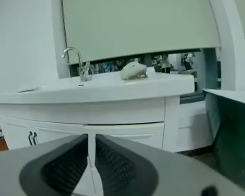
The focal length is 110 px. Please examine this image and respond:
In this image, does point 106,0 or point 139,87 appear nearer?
point 139,87

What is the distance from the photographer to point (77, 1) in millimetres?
815

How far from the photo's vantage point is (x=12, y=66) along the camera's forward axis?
82.1cm

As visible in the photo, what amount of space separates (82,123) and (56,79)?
2.203 ft

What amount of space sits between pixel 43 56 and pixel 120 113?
93.2cm

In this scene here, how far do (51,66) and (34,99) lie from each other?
0.624 m

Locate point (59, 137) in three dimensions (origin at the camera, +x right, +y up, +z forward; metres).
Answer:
(-0.272, -0.185, 0.426)

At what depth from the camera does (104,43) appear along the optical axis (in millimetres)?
938

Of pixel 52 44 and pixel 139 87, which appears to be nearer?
pixel 139 87

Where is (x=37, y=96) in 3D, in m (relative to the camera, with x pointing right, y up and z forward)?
(-0.325, -0.004, 0.339)

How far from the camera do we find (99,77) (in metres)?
0.812

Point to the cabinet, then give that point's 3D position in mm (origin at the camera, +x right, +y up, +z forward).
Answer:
(97, 106), at (-87, -32, 378)

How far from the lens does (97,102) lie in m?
0.374

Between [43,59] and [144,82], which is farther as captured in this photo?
[43,59]

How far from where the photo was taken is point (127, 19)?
0.871 metres

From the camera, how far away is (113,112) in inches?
15.08

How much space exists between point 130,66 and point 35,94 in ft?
1.828

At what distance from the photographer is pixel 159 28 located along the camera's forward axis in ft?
2.919
